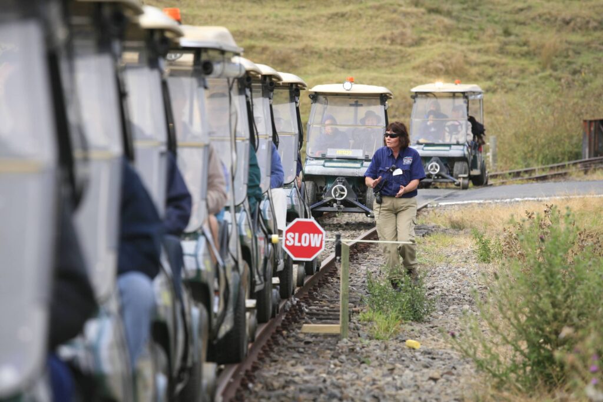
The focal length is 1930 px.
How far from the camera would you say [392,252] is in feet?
71.4

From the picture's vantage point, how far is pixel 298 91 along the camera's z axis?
26.8m

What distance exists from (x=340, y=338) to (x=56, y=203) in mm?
11856

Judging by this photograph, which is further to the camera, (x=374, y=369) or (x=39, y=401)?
(x=374, y=369)

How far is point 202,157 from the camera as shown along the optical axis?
39.5ft

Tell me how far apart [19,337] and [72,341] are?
58.3 inches

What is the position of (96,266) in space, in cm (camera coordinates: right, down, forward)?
(-74, 24, 700)

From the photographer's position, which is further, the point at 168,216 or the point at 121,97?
the point at 168,216

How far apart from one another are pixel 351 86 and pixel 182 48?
24.0 metres

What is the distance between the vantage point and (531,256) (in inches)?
593

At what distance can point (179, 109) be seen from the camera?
12070 millimetres

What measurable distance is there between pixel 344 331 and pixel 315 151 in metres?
19.8

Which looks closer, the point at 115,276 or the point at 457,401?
the point at 115,276

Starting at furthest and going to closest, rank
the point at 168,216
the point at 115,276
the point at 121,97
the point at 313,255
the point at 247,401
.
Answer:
the point at 313,255 → the point at 247,401 → the point at 168,216 → the point at 121,97 → the point at 115,276

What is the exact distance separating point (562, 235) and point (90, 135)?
29.8 feet

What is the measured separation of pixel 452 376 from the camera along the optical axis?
1517 centimetres

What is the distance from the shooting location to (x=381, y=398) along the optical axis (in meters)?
13.7

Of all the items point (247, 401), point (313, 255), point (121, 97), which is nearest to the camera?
point (121, 97)

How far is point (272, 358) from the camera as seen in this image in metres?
16.2

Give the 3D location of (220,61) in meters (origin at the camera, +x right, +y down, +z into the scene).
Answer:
(-0.56, -0.96, 13.30)

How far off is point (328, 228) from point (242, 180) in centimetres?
2128

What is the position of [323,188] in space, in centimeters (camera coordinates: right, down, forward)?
(42, -24, 3697)

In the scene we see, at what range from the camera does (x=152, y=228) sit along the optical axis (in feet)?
27.5
